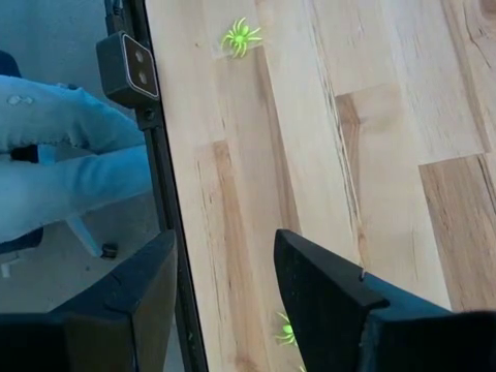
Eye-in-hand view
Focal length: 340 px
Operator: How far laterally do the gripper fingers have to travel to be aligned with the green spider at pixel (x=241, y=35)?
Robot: 2.5 cm right
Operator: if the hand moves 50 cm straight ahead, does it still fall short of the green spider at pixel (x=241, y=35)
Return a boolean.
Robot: False
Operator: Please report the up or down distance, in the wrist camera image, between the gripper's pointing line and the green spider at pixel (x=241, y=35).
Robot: 7.4 cm up
